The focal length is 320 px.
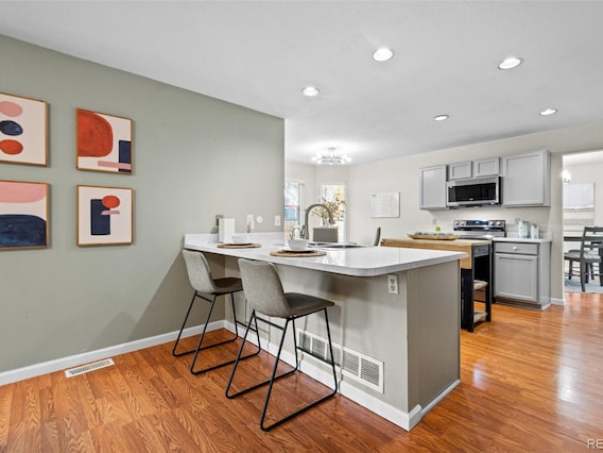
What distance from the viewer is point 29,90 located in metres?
2.44

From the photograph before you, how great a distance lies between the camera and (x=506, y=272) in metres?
4.32

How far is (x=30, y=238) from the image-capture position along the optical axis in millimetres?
2436

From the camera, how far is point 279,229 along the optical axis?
4029 mm

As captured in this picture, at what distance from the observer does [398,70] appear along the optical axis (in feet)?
8.85

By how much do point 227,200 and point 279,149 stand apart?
966 millimetres

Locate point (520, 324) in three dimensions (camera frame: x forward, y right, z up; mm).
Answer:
(3476, 2430, -1086)

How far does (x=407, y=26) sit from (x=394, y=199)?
4.46m

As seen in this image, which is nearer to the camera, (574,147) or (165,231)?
(165,231)

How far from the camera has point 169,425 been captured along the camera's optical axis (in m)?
1.85

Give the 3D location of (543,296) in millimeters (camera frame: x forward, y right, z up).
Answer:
(4194, 3240, -930)

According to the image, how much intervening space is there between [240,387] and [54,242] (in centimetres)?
177

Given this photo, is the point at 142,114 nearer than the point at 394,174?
Yes

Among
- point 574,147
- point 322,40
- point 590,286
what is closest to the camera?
point 322,40

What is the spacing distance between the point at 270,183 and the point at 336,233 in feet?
4.13

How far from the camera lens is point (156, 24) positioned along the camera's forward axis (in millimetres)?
2184

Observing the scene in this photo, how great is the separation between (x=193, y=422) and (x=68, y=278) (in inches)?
62.3

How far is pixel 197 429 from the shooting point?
1808mm

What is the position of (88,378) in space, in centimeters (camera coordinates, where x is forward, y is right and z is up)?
(245, -155, -111)

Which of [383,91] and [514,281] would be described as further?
[514,281]

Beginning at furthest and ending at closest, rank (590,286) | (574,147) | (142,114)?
(590,286) → (574,147) → (142,114)

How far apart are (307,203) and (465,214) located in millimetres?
3153

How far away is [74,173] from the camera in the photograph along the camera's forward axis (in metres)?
2.61
